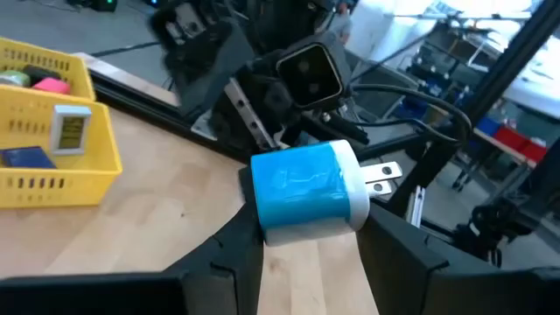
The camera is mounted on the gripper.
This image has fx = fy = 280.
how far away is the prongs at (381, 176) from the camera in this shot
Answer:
95 mm
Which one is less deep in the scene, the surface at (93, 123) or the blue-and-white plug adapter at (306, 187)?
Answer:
the blue-and-white plug adapter at (306, 187)
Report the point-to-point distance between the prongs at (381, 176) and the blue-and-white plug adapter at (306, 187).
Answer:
28 mm
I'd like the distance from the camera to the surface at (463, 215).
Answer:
3349 mm
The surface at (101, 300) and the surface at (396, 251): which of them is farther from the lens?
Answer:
the surface at (396, 251)
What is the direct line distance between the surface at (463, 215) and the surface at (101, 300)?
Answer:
4018 mm
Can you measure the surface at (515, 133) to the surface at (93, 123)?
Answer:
4135 mm
